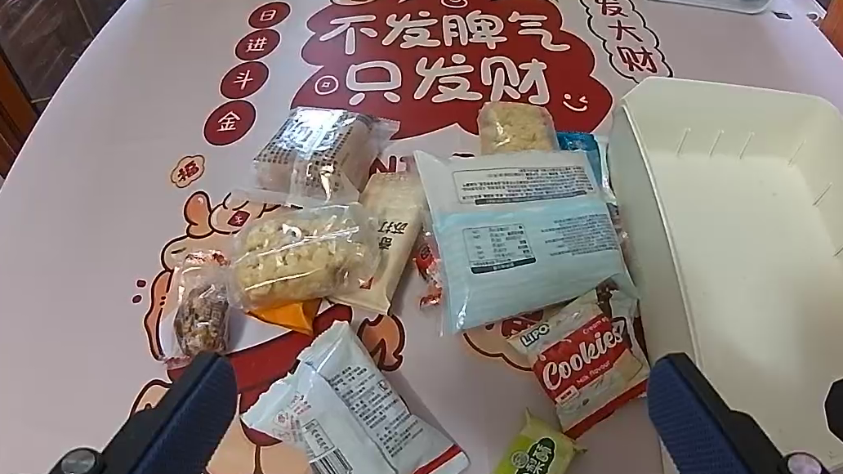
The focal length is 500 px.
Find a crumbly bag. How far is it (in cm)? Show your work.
Pixel: (292, 254)
Opposite edges: (233, 265), (375, 240)
Size in the image = √((375 − 233)² + (265 − 240)²) = 144 px
Real size ≈ 9.9 cm
Distance = focal length × real size / size in the image = 500 × 9.9 / 144 = 34.4 cm
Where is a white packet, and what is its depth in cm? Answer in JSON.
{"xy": [373, 457], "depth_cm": 25.7}
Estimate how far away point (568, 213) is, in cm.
34.1
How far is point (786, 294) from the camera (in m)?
0.348
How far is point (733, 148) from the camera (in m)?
0.424
